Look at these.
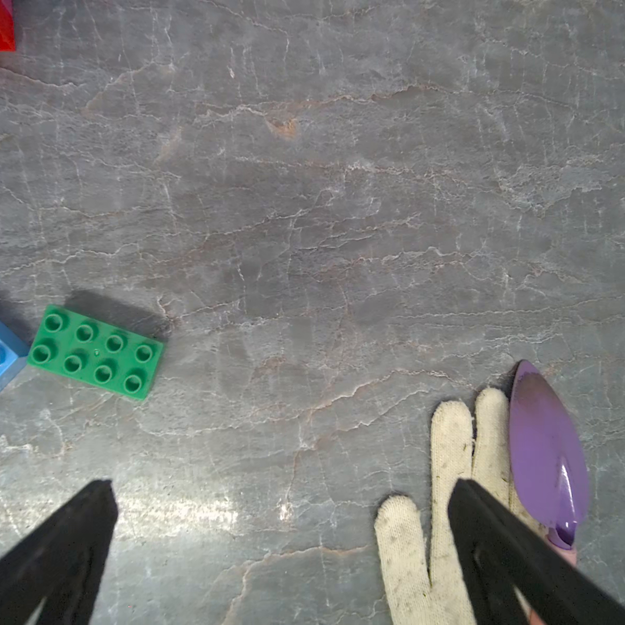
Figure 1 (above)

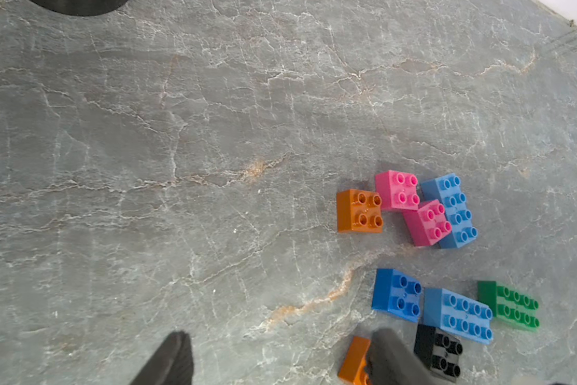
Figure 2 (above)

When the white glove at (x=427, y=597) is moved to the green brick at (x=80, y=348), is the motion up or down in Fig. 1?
Up
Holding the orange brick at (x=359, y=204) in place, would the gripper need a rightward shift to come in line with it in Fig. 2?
Yep
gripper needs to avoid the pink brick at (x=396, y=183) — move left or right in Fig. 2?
Left
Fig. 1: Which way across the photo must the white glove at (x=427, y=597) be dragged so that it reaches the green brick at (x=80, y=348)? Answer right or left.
Left
